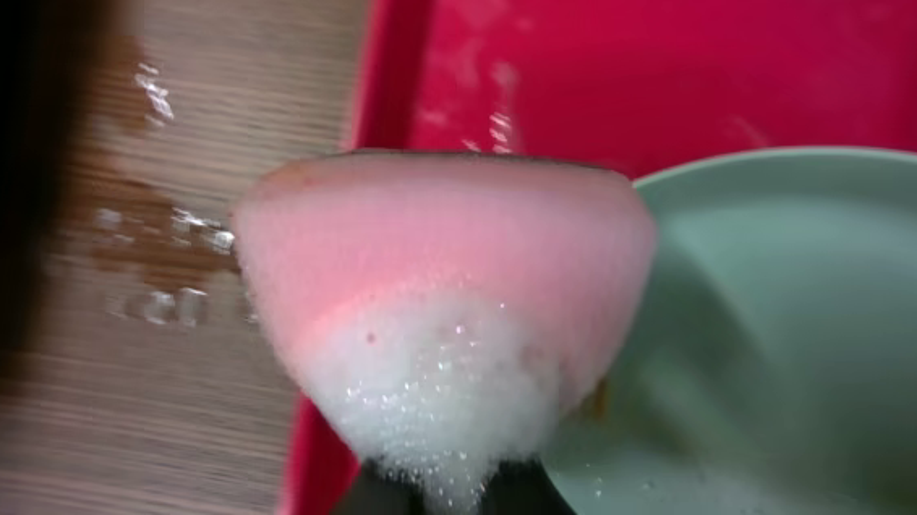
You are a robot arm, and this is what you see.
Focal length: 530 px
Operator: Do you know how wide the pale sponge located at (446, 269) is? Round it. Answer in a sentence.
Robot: To fit around the pale sponge located at (446, 269), the fingers should spread 0.05 metres.
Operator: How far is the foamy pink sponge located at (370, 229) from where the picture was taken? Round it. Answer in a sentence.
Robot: Relative to the camera, the foamy pink sponge located at (370, 229) sits at a depth of 0.08 metres.
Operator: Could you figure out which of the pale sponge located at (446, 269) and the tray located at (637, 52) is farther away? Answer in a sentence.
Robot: Of the pale sponge located at (446, 269) and the tray located at (637, 52), the one farther from the camera is the tray.
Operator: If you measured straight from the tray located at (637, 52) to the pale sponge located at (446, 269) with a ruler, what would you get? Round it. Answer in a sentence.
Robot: The 3D distance between the tray located at (637, 52) and the pale sponge located at (446, 269) comes to 0.10 metres.
